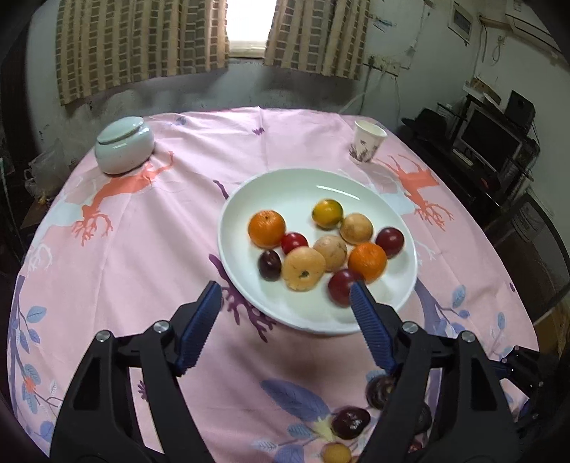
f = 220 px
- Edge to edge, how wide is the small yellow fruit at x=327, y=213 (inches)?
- Something like 1.4 inches.
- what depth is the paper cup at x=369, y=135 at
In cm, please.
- Approximately 38.2 centimeters.
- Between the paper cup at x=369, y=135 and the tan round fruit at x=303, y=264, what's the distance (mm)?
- Close to 311 millimeters.
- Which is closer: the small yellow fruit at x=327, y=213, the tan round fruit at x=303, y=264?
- The tan round fruit, I think.
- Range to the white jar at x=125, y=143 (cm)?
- Depth: 30.6 centimeters.
